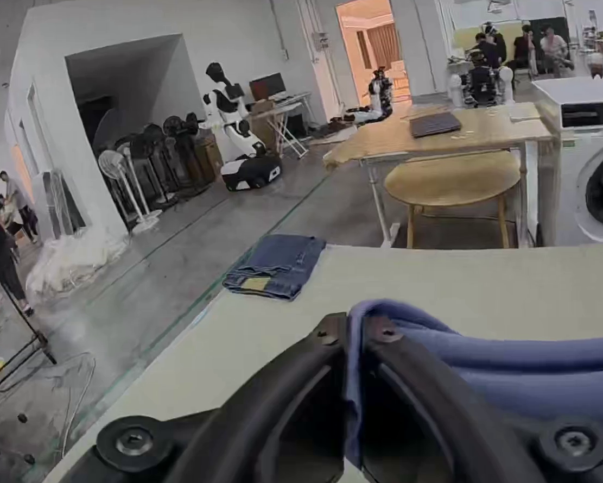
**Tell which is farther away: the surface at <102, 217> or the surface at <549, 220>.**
the surface at <102, 217>

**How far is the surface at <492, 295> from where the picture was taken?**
~2.0 feet

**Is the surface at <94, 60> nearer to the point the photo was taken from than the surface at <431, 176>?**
no

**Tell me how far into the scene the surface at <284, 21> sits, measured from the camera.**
~15.7 feet

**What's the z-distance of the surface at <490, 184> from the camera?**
~4.0 feet

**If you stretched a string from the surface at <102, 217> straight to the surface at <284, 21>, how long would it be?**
~15.1 feet

